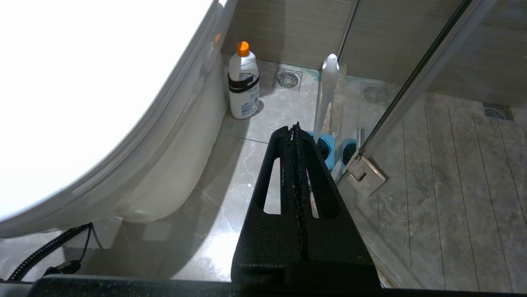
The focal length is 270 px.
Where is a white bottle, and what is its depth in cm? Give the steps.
Position in the image: (243, 84)
Endpoints: (227, 80), (259, 80)
Size in pixels = 259 - 227 = 32 px
True size: about 8.5 cm
Distance = focal length * true size / size in pixels = 270 * 8.5 / 32 = 71.7 cm
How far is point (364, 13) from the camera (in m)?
0.734
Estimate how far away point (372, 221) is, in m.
0.599
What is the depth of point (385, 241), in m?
0.627
